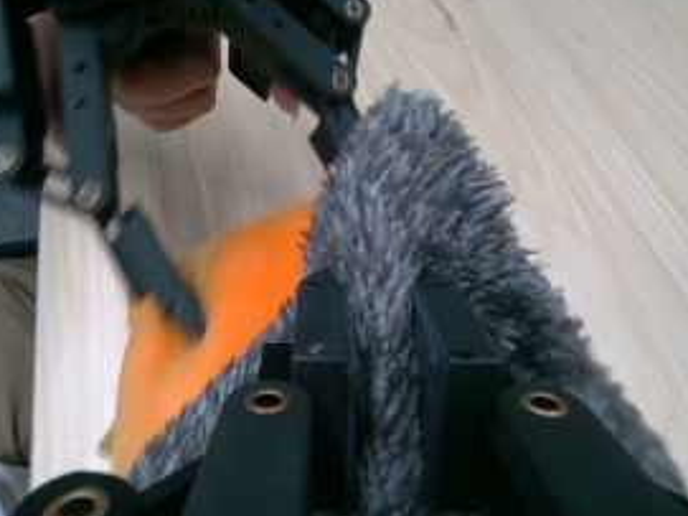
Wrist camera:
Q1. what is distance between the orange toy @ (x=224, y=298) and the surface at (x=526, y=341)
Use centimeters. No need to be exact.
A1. 7

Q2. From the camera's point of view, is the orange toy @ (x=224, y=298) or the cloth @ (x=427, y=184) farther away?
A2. orange toy

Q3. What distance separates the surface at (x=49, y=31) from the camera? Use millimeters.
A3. 145

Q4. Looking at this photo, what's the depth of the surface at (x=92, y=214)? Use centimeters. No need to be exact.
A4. 14

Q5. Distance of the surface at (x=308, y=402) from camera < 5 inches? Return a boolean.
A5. True

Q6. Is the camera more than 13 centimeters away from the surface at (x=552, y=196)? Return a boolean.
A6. True

